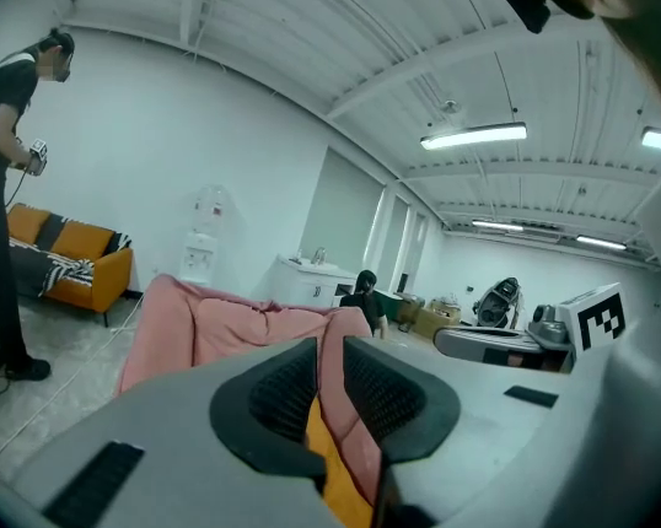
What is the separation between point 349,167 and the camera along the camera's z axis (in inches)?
115.41

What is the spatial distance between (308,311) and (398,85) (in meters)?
2.501

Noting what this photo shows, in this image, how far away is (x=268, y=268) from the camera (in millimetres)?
2416

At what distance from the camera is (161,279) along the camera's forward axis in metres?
0.372

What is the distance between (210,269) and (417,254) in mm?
4735

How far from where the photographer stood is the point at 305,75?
1.624m

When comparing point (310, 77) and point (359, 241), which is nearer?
point (310, 77)

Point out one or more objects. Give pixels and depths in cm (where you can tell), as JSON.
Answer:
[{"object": "pink floor chair", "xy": [187, 326], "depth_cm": 37.2}, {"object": "cushion", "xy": [331, 458]}]

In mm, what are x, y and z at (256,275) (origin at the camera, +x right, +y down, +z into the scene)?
(-963, 161, 2334)

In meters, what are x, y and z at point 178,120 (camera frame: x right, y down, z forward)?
(-1.641, -1.490, 1.319)

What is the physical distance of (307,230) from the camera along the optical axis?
273.3 centimetres

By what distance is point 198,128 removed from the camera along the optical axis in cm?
147.3

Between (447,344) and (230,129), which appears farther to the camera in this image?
(230,129)

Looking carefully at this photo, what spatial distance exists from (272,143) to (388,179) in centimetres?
245.2

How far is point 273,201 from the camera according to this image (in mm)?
2237

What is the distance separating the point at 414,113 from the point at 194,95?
270.9cm

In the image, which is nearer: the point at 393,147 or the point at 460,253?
the point at 393,147

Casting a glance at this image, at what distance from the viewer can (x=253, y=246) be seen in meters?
2.223
